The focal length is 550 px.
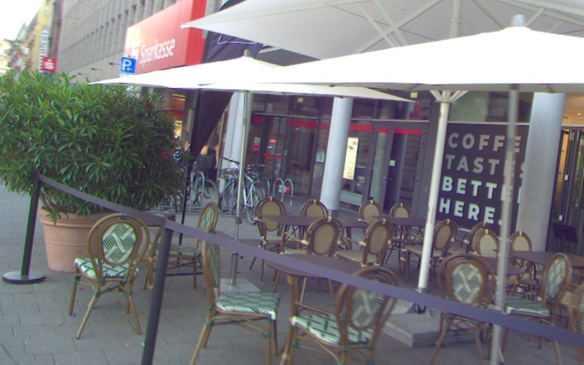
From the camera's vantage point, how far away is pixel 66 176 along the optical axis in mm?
5471

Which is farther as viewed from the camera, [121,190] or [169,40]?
[169,40]

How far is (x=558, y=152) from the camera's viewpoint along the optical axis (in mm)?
6917

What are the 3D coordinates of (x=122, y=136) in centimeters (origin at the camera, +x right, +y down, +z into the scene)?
(-159, -43, 544)

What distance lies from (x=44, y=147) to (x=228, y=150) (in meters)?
10.7

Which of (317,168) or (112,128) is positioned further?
(317,168)

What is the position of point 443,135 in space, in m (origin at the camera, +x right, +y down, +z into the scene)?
(1.46, -0.43, 5.14)

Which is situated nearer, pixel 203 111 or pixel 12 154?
pixel 12 154

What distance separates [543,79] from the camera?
1858mm

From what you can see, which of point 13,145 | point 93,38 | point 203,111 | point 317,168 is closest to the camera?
point 13,145

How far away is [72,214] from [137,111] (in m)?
1.21

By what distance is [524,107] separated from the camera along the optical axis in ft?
6.43

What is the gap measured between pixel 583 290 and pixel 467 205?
7.49 meters

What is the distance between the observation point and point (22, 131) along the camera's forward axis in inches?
235

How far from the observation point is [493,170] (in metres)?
11.4

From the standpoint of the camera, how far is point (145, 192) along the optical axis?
19.1 feet

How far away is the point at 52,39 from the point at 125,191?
62136mm

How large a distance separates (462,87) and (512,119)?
1.11 metres

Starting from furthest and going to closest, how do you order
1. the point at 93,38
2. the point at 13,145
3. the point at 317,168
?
1. the point at 93,38
2. the point at 317,168
3. the point at 13,145

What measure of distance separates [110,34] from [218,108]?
29529mm

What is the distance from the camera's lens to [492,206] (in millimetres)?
11377

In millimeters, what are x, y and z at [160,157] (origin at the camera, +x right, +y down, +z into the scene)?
(-1324, -255, 5821)

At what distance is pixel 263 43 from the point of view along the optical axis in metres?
6.23
